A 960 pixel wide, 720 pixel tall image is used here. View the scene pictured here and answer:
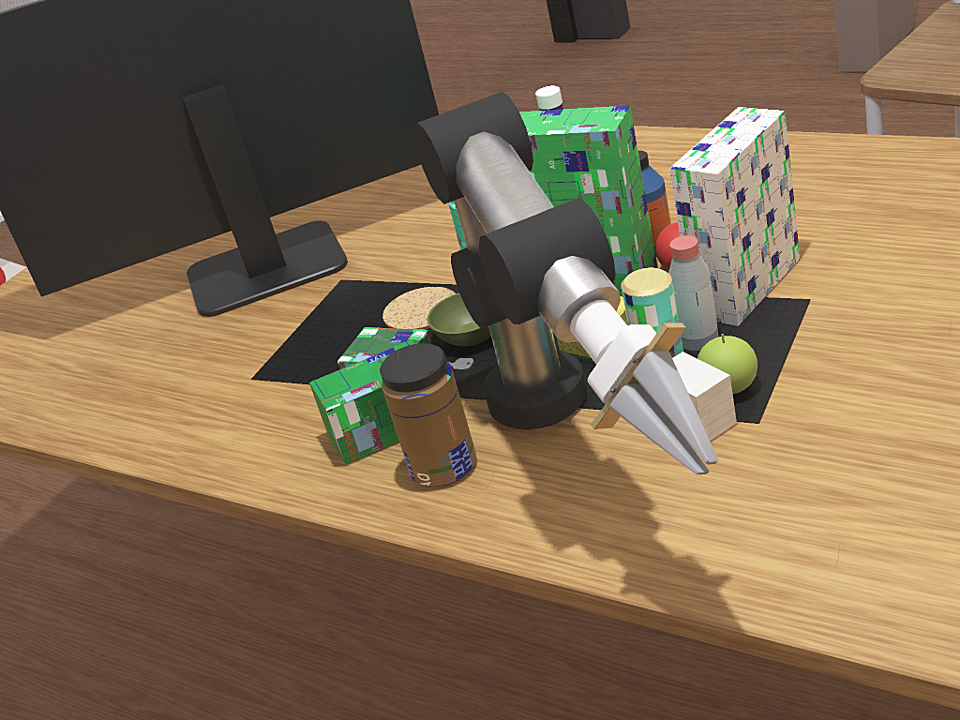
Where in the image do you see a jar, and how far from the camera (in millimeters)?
(427,414), 1299 millimeters

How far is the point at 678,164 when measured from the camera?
4.619ft

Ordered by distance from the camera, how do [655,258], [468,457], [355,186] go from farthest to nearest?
[355,186], [655,258], [468,457]

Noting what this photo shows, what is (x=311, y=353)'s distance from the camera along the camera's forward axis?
1.636 m

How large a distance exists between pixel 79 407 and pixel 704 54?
2.670 m

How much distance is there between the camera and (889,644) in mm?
1053

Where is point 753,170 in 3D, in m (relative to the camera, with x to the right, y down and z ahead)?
(0.302, -0.210, 1.429)

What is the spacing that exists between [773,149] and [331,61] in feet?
2.058

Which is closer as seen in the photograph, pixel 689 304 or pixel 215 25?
pixel 689 304

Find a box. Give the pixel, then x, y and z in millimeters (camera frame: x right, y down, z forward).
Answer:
[740,208], at (286, -167, 1423)

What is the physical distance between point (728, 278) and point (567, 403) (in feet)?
0.771

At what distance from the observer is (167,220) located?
1.779 m

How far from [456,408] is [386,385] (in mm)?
76

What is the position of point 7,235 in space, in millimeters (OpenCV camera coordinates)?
(-1418, -373, 3885)

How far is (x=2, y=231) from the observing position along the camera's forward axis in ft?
12.880

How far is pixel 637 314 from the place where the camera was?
134.4 cm

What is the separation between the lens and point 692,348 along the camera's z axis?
1.454 m

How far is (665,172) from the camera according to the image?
1.837 meters

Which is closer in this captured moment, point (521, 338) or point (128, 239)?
point (521, 338)
